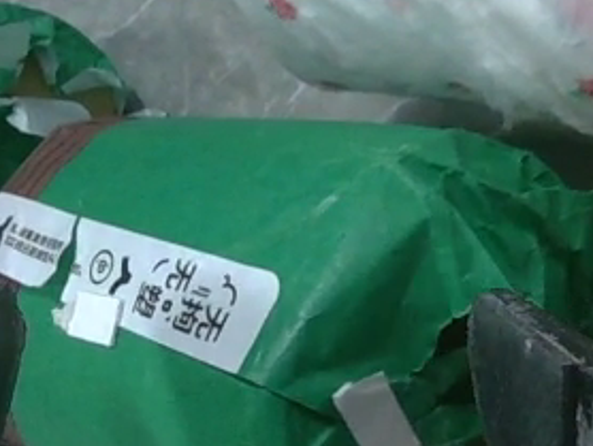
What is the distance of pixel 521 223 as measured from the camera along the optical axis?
0.523ft

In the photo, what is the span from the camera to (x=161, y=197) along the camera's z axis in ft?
0.60

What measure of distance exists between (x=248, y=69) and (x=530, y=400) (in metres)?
0.24

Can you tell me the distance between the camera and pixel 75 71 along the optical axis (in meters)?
0.34

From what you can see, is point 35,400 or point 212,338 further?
point 35,400

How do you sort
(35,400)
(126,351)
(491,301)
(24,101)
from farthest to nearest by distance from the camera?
(24,101) → (35,400) → (126,351) → (491,301)

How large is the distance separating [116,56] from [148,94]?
0.04 m

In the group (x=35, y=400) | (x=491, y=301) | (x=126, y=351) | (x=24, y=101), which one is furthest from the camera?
(x=24, y=101)

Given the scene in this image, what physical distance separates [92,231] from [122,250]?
0.042 feet

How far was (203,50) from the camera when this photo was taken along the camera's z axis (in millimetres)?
353

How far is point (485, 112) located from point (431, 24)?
0.08m

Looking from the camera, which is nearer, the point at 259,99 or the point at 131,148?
the point at 131,148

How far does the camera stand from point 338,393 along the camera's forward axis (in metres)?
0.14

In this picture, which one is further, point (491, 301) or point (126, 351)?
point (126, 351)

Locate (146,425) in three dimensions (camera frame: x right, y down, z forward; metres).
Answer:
(-0.029, 0.039, 0.162)

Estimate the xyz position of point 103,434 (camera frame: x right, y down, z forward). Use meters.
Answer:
(-0.040, 0.044, 0.174)

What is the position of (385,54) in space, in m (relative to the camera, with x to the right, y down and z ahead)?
(0.021, -0.040, 0.200)

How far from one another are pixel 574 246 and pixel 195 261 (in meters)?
0.07

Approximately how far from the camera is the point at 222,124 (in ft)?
0.66

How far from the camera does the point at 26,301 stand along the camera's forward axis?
7.74 inches

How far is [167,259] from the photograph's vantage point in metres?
0.17

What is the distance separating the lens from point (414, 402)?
6.07 inches

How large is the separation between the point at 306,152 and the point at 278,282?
1.30 inches
